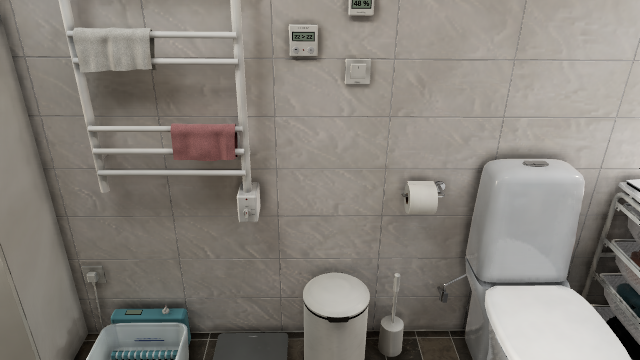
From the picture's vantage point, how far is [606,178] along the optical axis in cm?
179.2

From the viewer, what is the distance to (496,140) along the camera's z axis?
1.713 metres

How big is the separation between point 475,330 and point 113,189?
4.965 feet

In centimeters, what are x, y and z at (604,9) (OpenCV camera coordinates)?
(90.4, -54.2, 151.8)

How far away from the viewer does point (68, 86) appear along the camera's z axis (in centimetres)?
159.0

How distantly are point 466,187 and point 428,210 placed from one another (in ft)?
0.701

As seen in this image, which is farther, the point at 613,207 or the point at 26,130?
the point at 613,207

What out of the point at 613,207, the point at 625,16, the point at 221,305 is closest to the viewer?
the point at 625,16

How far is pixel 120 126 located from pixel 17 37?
1.374 feet

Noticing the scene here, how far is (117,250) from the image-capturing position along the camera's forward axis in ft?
6.193

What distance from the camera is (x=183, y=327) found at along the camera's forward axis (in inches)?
75.33

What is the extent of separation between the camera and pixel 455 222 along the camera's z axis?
186.5 cm

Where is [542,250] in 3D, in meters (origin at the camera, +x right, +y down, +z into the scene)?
(0.785, 0.249, 1.686)

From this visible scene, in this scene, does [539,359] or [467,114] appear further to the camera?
[467,114]

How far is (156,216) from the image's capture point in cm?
182.3

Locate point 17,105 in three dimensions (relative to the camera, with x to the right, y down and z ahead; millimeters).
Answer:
(-994, -245, 1570)

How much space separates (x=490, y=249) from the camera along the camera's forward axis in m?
1.688

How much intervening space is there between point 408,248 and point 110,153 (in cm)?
115.9

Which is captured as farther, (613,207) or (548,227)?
(613,207)

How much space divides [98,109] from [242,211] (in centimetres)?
59.9

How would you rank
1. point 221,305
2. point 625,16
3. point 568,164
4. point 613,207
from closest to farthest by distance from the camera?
1. point 625,16
2. point 568,164
3. point 613,207
4. point 221,305

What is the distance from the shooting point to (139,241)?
73.66 inches

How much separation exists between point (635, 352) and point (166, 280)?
1.845 m
